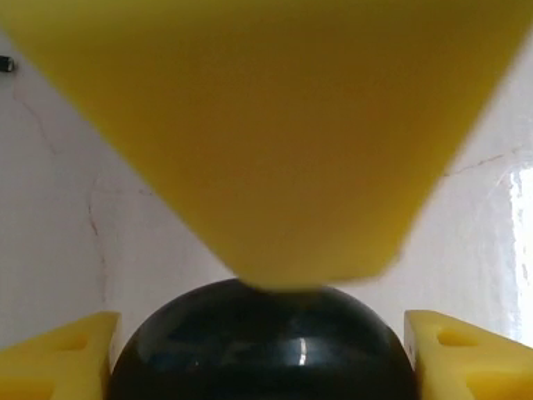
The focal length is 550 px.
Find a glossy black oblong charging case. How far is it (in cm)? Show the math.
Position in the image: (242, 379)
Edge pixels: (111, 378), (414, 378)
Apparent size = 414 - 111 = 303 px
Real size ≈ 4.3 cm
Depth = focal length × real size / apparent size = 550 × 4.3 / 303 = 7.8 cm
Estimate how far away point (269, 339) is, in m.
0.073
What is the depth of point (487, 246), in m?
0.169
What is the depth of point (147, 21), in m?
0.031
